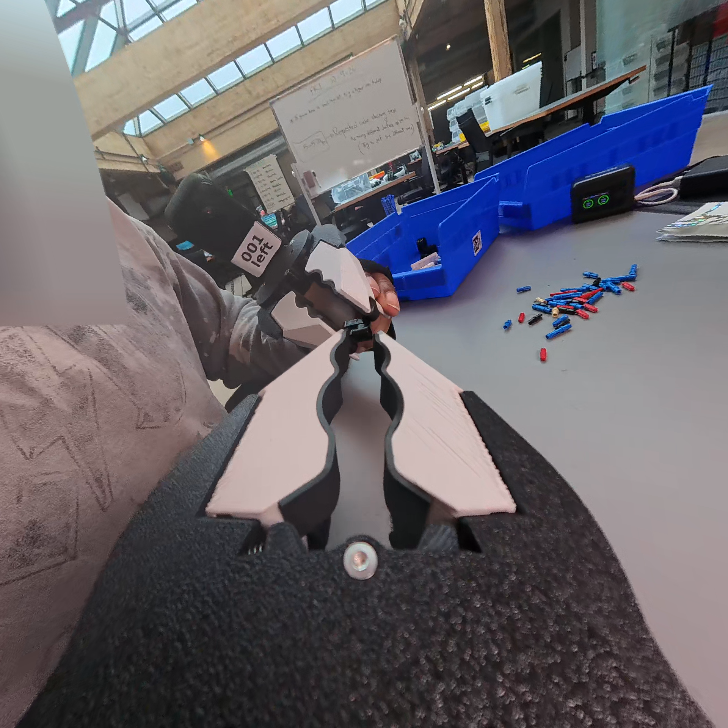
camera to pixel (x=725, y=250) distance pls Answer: That's 29.4 cm.
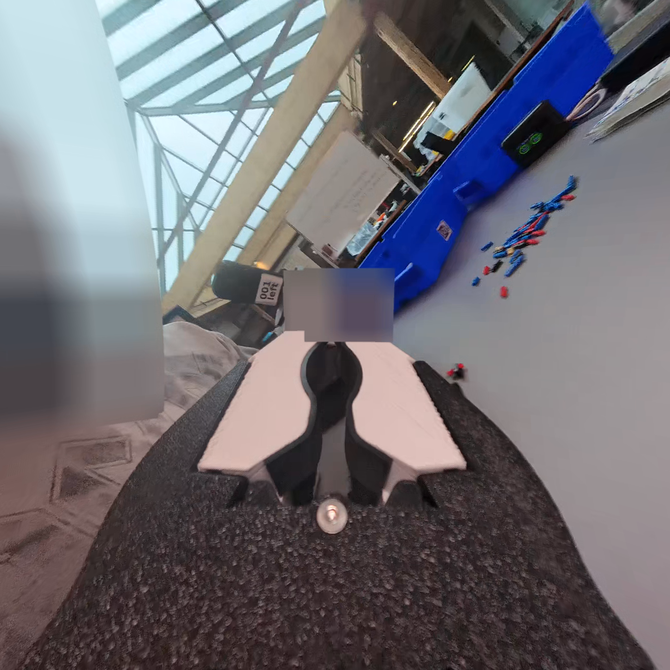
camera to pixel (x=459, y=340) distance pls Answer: That's 28.1 cm.
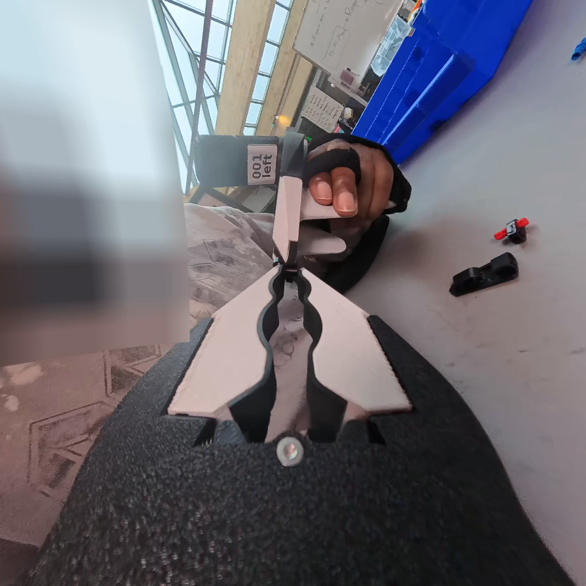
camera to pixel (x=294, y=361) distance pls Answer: That's 28.0 cm.
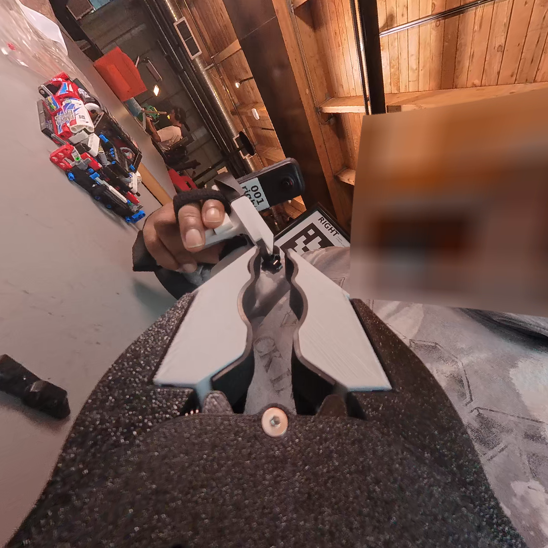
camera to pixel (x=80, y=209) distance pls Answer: That's 24.4 cm.
